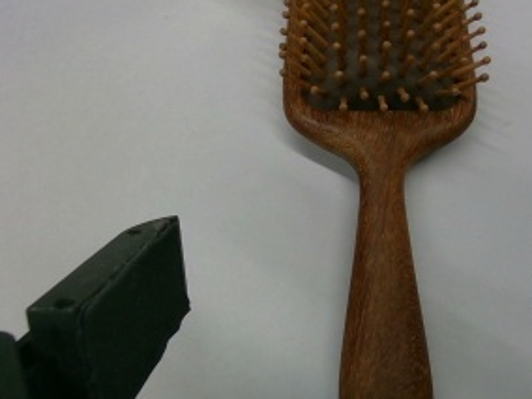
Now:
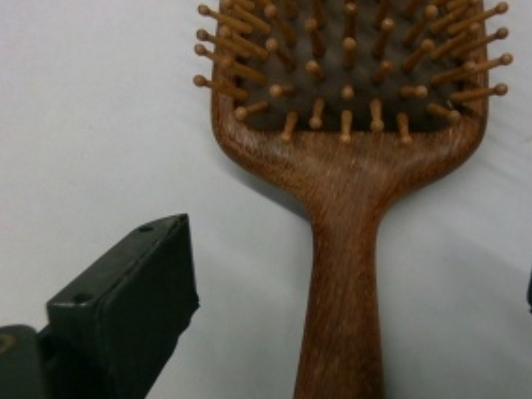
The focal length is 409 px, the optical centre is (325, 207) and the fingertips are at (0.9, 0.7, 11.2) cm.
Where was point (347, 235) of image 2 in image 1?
[384, 175]
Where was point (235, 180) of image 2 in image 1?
[295, 153]
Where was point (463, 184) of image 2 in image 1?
[462, 153]
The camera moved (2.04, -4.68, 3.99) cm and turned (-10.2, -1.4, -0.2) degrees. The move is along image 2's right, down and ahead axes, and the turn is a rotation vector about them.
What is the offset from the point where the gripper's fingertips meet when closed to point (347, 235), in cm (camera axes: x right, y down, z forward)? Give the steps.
In image 1: (384, 175)
Lens distortion: small
Corrected for the turn = (384, 175) rotated by (10.2, 1.4, 0.2) degrees = (396, 100)
Parallax in y = 100 - 235 = -135 px
Pixels from centre = 100 - 207 = -107 px
Depth = (focal length * move down - pixels from centre * move ahead) / parallax = (409 * (-4.68) - (-107) * 3.99) / (-135) = (-1914.12 - (-426.93)) / (-135) = -1487.19 / (-135) = 11.0 cm
Right of the camera = (x - centre x) * depth / focal length = (347 - 325) * 11.0 / 409 = 0.6 cm
Down from the camera = (y - centre y) * depth / focal length = (235 - 207) * 11.0 / 409 = 0.8 cm
Offset = (right, down, depth) - fingertips = (0.6, 0.8, 11.0) - (0.9, 0.7, 11.2) = (-0.3, 0.1, -0.2) cm
Between the fingers? yes
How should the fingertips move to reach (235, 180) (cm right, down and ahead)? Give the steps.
In image 1: (295, 153)
Lens distortion: small
Corrected for the turn = (295, 153) rotated by (10.2, 1.4, 0.2) degrees = (304, 76)
Parallax in y = 76 - 180 = -104 px
Pixels from centre = 76 - 207 = -131 px
Depth = (focal length * move down - pixels from centre * move ahead) / parallax = (409 * (-4.68) - (-131) * 3.99) / (-104) = (-1914.12 - (-522.69)) / (-104) = -1391.43 / (-104) = 13.4 cm
Right of the camera = (x - centre x) * depth / focal length = (235 - 325) * 13.4 / 409 = -2.9 cm
Down from the camera = (y - centre y) * depth / focal length = (180 - 207) * 13.4 / 409 = -0.9 cm
Offset = (right, down, depth) - fingertips = (-2.9, -0.9, 13.4) - (0.9, 0.7, 11.2) = (-3.8, -1.6, 2.2) cm
Between the fingers? no
